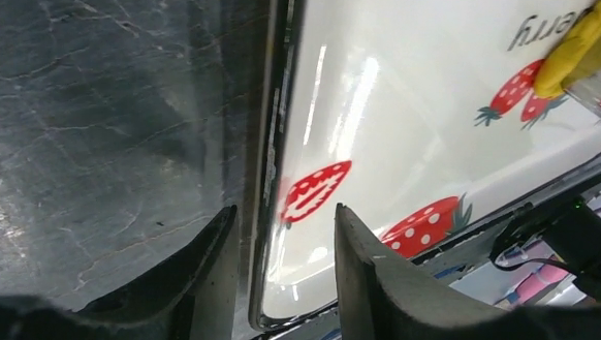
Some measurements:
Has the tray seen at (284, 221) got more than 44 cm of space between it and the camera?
no
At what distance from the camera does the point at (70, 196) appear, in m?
Looks like 0.125 m.
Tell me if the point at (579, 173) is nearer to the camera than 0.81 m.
yes
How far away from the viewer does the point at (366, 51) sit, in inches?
5.6 in or so.
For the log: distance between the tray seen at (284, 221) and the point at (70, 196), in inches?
Roughly 3.5 in in a straight line.
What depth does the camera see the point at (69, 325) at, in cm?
Its depth is about 3.9 cm.
